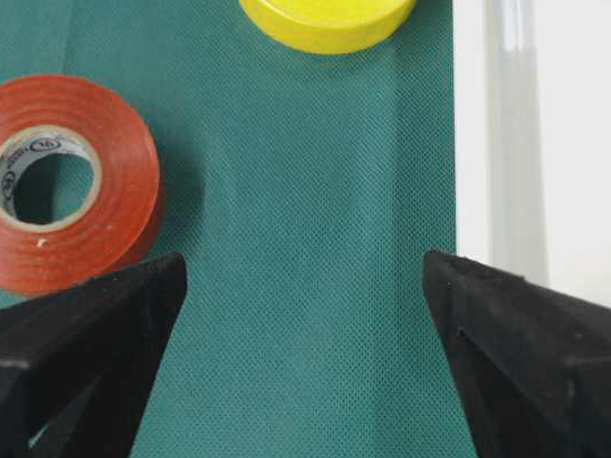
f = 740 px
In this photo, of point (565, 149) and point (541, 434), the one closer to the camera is point (541, 434).
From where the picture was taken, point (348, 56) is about 28 cm away.
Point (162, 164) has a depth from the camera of 26 cm.
